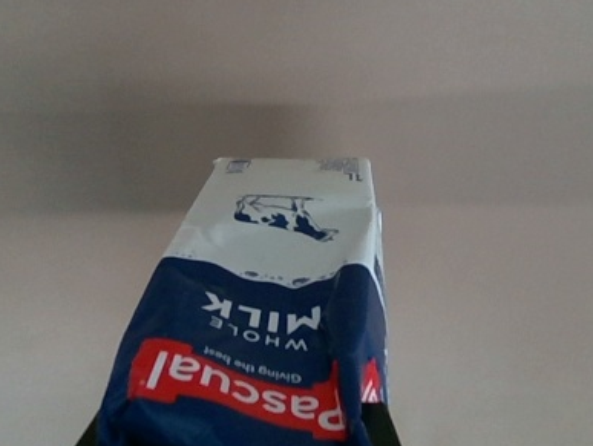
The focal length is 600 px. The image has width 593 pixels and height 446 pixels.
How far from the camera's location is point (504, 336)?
48.5cm

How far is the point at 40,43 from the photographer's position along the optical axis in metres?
0.36

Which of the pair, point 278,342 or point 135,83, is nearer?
point 278,342

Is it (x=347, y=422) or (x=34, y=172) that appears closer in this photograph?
(x=347, y=422)

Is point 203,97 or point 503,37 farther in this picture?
point 203,97

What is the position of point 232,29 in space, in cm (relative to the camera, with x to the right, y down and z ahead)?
(-3.9, -11.6, 35.2)

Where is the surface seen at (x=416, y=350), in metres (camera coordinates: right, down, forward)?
(0.099, 0.106, 0.499)

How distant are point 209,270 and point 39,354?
0.41 m

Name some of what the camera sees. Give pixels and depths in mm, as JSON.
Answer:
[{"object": "milk", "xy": [256, 364], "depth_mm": 151}]

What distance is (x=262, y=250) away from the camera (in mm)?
199

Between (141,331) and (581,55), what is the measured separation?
31.4 cm

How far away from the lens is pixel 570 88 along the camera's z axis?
0.36m

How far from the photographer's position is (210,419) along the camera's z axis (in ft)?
0.44

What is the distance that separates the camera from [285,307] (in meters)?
0.17

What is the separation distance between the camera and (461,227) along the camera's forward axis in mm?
427

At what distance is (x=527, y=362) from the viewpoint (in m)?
0.50

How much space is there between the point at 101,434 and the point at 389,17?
0.940ft

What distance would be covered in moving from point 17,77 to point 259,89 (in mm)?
157
